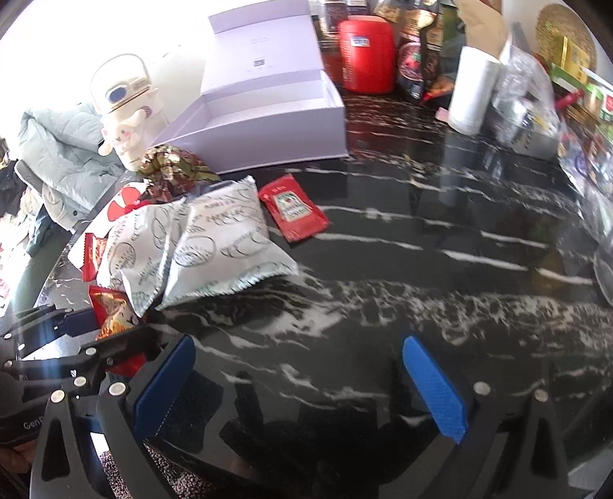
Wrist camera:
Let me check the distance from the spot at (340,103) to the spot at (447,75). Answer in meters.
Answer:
0.321 meters
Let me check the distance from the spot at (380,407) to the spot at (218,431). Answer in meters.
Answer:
0.093 meters
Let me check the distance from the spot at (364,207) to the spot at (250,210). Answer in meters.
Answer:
0.096 meters
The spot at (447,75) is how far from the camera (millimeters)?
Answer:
332 millimeters
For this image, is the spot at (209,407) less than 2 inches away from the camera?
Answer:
No
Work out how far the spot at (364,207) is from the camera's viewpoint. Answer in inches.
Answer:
8.0 inches
